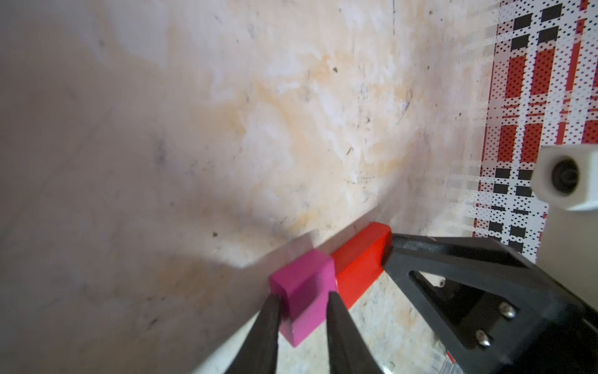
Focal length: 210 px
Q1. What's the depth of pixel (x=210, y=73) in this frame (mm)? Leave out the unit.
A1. 71

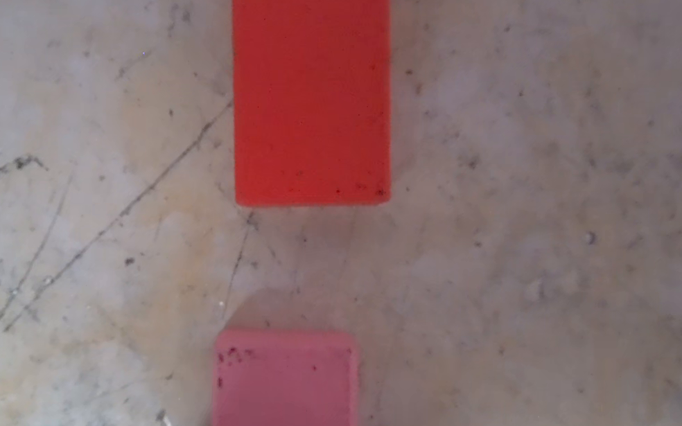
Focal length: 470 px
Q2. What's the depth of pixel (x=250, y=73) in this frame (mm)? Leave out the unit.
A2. 89

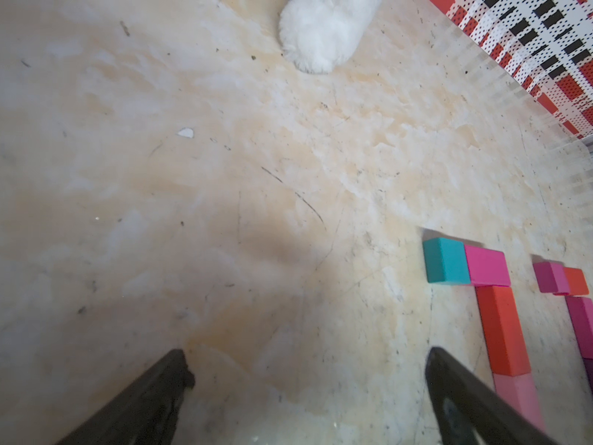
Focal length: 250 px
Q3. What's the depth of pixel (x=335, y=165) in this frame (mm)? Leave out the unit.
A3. 170

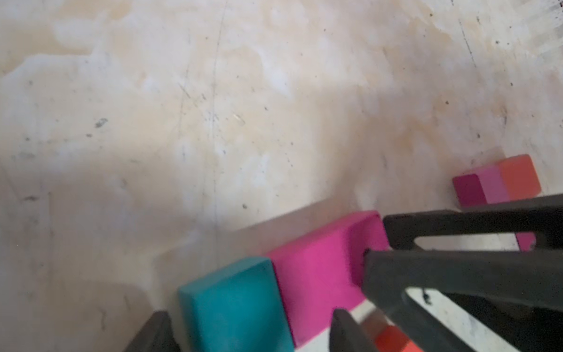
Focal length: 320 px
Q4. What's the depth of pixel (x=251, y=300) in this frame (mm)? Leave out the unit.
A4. 103

